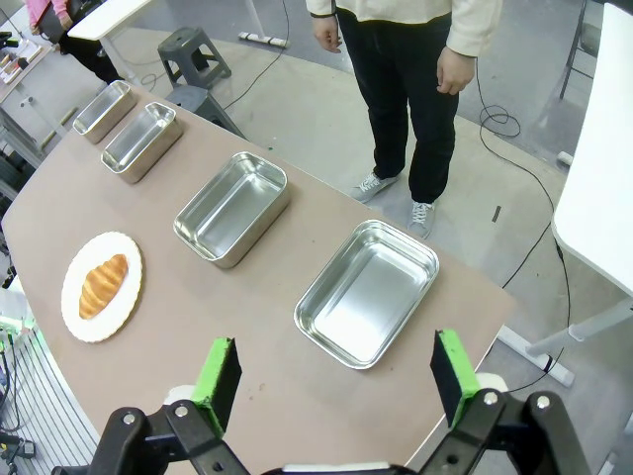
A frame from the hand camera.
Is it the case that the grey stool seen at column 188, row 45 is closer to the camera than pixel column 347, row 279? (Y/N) N
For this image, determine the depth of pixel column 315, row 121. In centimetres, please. 191.6 cm
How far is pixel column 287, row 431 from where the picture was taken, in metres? 0.441 m
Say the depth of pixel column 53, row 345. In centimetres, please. 57.4 cm
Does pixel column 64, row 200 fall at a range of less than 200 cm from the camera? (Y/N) Y
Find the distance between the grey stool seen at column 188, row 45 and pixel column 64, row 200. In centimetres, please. 154.1 cm
